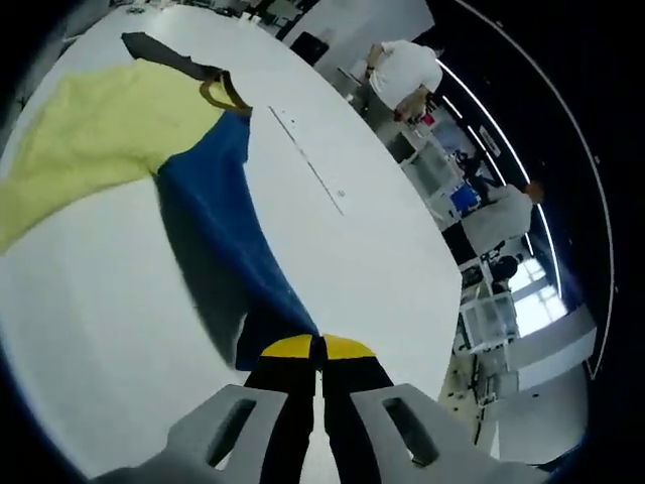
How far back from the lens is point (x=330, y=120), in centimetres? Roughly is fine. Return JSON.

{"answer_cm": 56}

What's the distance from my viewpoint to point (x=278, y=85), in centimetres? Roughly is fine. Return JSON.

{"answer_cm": 48}

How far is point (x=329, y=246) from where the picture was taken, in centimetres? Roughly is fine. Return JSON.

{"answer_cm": 30}

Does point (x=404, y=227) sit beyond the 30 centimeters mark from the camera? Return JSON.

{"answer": true}

